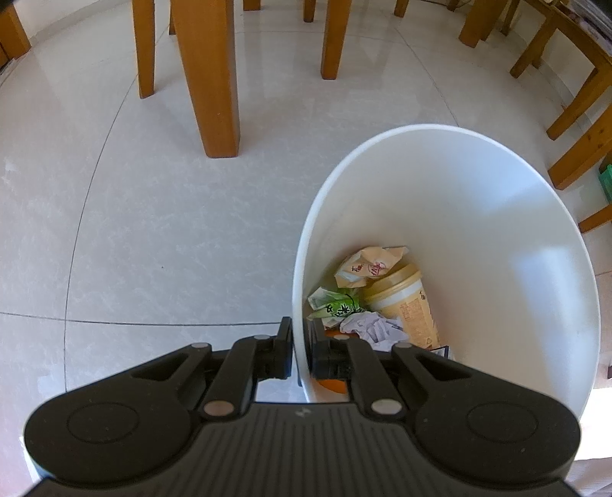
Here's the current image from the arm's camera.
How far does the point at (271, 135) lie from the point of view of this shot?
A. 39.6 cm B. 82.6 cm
A
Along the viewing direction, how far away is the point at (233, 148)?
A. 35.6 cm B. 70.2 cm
A
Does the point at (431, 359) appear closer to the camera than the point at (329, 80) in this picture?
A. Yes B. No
A
